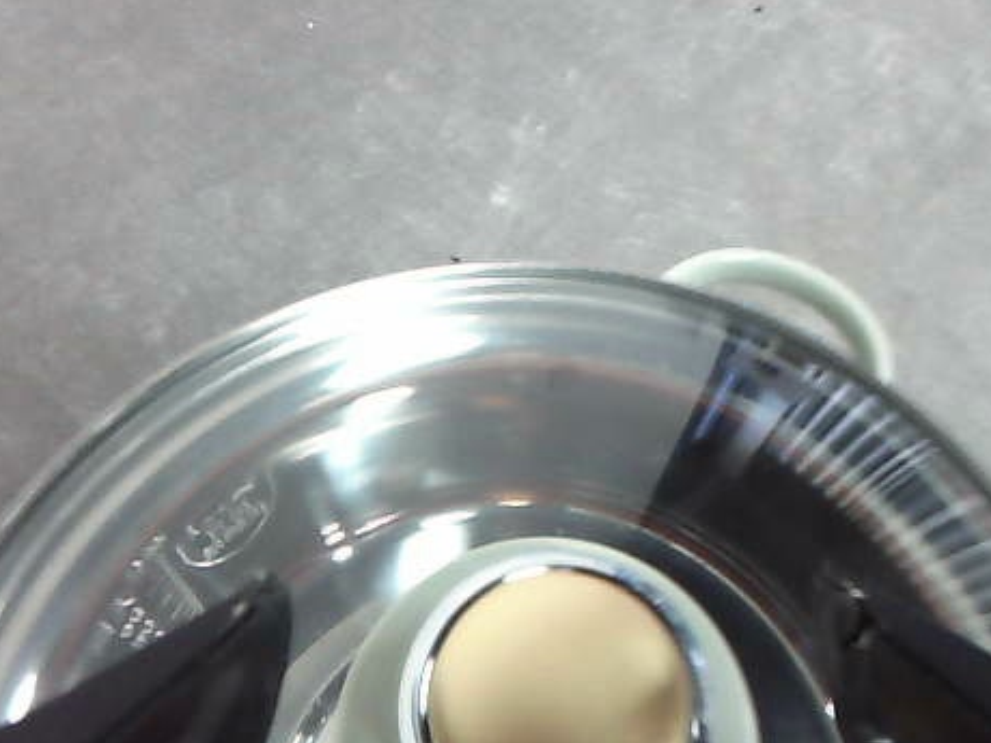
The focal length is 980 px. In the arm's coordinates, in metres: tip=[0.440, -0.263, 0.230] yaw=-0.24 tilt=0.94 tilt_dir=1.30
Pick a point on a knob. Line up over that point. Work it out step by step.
Knob: pixel (559, 703)
Going straight down, the gripper lands at: (549, 635)
Gap right in the image ≈ 0.001 m
Gap up in the image ≈ -0.009 m
Image right, in the arm's axes = (cos(yaw), sin(yaw)) = (cos(-0.24), sin(-0.24)) = (0.971, -0.238)
Image up, in the arm's axes = (-sin(yaw), cos(yaw)) = (0.238, 0.971)
Move = gap right · image right + gap up · image up = 0.001 · (0.971, -0.238) + (-0.009) · (0.238, 0.971) = (-0.001, -0.009) m
New position = tip + move = (0.440, -0.263) + (-0.001, -0.009) = (0.439, -0.272) m
Length of the move = √((-0.001)² + (-0.009)²) = 0.009 m
Already lined up (within 0.02 m)? 0.009 < 0.02, so yes
